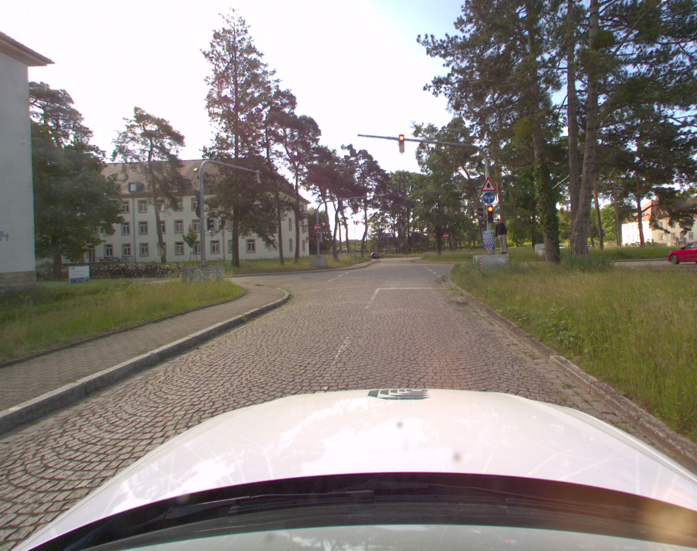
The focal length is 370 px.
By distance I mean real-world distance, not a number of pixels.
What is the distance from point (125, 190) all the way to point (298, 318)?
6784 centimetres

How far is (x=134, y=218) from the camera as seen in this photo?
63693 mm

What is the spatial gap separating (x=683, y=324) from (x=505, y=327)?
12.6ft

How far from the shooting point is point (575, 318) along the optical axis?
5.33 meters

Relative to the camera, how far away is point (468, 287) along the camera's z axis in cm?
1237

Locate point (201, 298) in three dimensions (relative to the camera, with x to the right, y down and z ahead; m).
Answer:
(-4.50, 0.66, 12.23)

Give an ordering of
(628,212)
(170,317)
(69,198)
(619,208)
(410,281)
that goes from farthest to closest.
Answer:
(628,212) → (619,208) → (69,198) → (410,281) → (170,317)

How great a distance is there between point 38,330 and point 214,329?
2920 millimetres

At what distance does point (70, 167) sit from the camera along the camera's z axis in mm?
32673

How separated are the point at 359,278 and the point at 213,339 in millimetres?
13849

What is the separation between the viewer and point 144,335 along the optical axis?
300 inches

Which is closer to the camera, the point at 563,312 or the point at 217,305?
the point at 563,312

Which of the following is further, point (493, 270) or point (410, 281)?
point (410, 281)

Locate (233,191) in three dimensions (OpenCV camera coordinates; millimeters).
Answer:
(-9509, -7154, 32244)

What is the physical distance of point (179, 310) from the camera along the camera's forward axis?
32.8 feet

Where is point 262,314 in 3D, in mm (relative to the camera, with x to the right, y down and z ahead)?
(-2303, 1032, 10643)

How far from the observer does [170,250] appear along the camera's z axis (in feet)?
207

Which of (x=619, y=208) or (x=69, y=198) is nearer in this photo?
(x=69, y=198)

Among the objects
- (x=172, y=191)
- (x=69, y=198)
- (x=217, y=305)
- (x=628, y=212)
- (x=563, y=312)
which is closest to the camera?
(x=563, y=312)

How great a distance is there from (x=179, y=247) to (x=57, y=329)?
59647mm

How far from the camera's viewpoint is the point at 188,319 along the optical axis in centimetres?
915

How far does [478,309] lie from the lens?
947 cm

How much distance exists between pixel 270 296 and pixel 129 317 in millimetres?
5332
